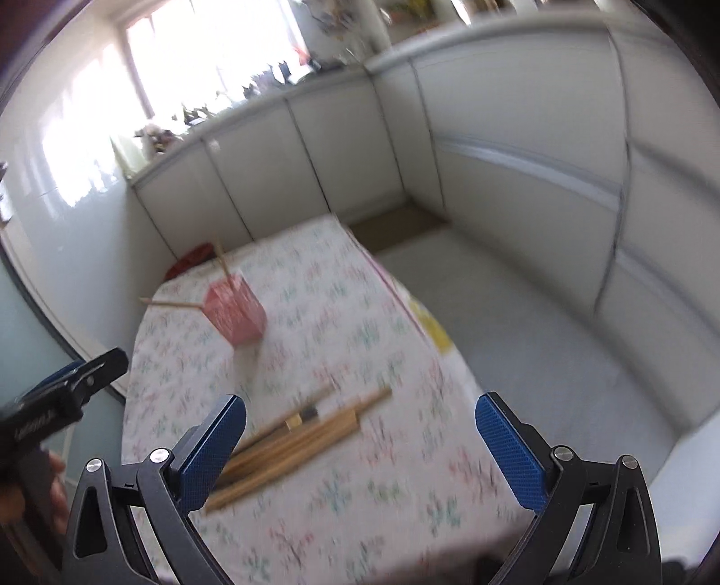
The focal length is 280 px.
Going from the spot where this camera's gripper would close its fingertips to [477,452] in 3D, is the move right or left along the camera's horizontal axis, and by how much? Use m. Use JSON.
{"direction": "right", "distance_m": 0.109}

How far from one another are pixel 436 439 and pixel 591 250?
1.843 feet

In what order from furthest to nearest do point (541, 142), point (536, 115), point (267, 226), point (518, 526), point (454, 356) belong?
point (267, 226)
point (541, 142)
point (536, 115)
point (454, 356)
point (518, 526)

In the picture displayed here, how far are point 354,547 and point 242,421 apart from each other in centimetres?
20.0

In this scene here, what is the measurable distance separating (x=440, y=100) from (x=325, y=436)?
958mm

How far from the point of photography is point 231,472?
0.282m

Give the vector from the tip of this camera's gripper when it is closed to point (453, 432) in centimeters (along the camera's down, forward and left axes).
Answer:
(8.0, 12.1, -9.1)

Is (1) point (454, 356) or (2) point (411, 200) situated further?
(2) point (411, 200)

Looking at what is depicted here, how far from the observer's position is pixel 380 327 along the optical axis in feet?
1.266

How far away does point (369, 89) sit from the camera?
955 mm

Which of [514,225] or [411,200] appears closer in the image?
[514,225]

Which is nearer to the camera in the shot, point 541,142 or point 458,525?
point 458,525

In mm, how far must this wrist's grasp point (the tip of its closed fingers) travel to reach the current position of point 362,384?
207

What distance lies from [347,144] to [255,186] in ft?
1.519

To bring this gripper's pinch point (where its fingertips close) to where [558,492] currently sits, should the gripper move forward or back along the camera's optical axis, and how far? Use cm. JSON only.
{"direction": "back", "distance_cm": 8.4}

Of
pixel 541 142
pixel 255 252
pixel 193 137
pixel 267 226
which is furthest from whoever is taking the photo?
pixel 267 226

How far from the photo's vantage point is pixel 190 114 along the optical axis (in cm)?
111.6

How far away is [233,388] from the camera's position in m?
0.391

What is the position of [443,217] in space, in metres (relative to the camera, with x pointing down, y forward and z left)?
(-0.441, 1.138, -0.362)

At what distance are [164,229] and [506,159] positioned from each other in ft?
4.593

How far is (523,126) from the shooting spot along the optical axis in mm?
454

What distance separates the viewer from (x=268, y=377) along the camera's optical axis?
1.267ft

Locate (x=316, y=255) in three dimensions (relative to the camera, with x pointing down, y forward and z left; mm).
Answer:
(-134, 595, 99)

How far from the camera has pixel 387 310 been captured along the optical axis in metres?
0.406

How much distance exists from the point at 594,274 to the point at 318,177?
1.154 meters

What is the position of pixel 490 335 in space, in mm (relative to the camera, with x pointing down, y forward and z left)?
(50, 691, -348)

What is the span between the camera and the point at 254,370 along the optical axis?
1.325ft
